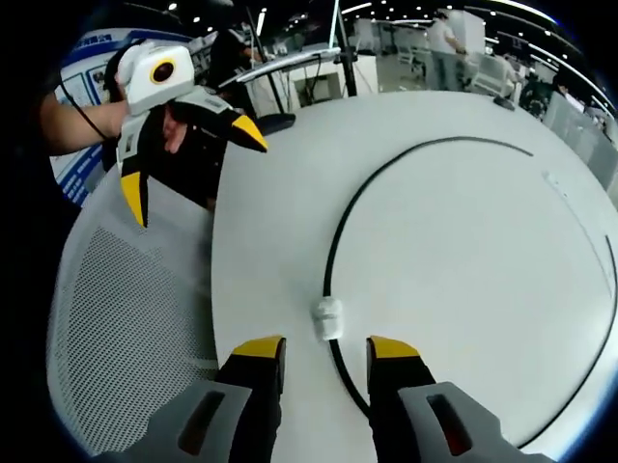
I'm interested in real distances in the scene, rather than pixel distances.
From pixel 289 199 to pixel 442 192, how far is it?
0.623 feet

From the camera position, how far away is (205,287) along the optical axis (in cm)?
21.4

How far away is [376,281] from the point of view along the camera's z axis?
167 mm

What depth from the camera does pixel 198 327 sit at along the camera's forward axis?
7.12 inches

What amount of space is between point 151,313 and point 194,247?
0.364 ft

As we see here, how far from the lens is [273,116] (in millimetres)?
378

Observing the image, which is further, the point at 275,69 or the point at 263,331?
the point at 275,69

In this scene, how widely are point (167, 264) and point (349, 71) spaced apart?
691 millimetres

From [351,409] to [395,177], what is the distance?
0.249 metres

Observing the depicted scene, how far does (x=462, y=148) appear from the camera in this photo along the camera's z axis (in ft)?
0.839

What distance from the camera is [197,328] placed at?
0.179 meters

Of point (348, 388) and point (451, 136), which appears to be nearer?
point (348, 388)

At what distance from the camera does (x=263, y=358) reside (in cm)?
7.9

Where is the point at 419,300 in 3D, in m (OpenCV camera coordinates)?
(0.083, 0.051, 0.149)

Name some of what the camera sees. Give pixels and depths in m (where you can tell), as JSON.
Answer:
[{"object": "cable", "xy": [378, 172]}, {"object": "gland", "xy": [327, 319], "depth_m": 0.155}]

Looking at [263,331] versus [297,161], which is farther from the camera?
[297,161]

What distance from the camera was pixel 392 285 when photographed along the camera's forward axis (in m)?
0.162

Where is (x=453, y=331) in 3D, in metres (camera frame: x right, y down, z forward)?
(0.109, 0.074, 0.126)
